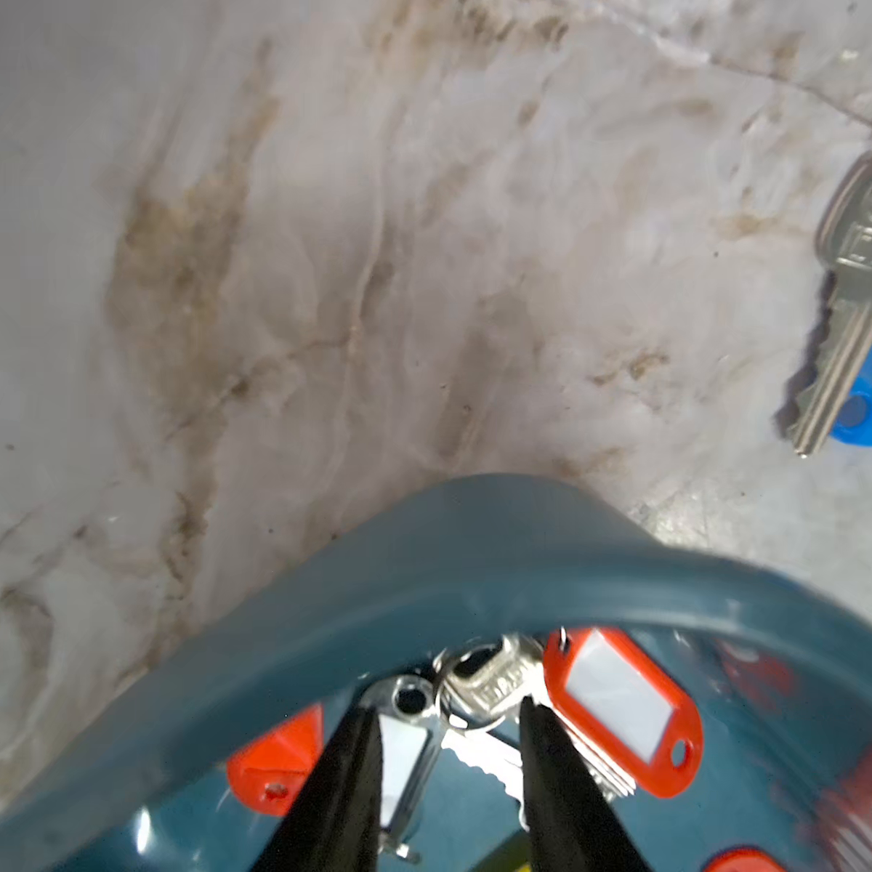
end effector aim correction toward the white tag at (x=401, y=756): 1.2 centimeters left / 2.0 centimeters down
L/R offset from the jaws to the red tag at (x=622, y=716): 3.7 centimeters right
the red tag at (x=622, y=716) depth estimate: 10.8 centimeters
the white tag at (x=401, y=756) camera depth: 11.2 centimeters
